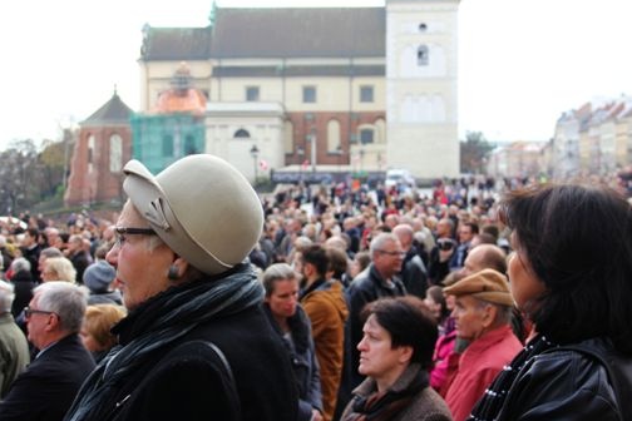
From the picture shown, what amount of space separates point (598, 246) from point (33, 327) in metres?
3.11

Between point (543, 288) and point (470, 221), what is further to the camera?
point (470, 221)

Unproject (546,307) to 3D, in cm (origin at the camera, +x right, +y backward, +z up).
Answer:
(56, -229, -23)

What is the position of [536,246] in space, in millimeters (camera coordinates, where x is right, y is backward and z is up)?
(548, -2360, -89)

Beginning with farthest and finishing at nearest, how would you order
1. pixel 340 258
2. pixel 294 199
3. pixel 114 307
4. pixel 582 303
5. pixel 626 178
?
1. pixel 626 178
2. pixel 294 199
3. pixel 340 258
4. pixel 114 307
5. pixel 582 303

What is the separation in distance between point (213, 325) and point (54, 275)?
5416 mm

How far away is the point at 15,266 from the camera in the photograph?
893 centimetres

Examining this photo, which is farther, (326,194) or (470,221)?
(326,194)

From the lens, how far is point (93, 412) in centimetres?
233

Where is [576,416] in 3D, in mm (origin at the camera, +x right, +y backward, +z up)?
(573, -2094, -454)

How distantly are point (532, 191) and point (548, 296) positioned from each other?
1.02ft

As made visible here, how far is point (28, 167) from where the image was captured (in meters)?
70.9

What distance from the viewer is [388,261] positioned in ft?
26.1

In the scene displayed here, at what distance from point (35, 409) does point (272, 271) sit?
2113mm

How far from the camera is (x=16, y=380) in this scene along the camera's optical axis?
4317 millimetres

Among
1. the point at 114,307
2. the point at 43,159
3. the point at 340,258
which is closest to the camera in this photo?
the point at 114,307

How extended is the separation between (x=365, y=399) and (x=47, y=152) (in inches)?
3097

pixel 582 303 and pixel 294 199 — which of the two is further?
pixel 294 199

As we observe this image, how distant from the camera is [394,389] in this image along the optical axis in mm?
4177

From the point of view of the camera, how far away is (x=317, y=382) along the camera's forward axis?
6102 millimetres

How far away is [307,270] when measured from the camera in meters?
7.06

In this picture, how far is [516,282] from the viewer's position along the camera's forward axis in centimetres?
240

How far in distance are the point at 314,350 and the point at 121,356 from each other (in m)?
3.96
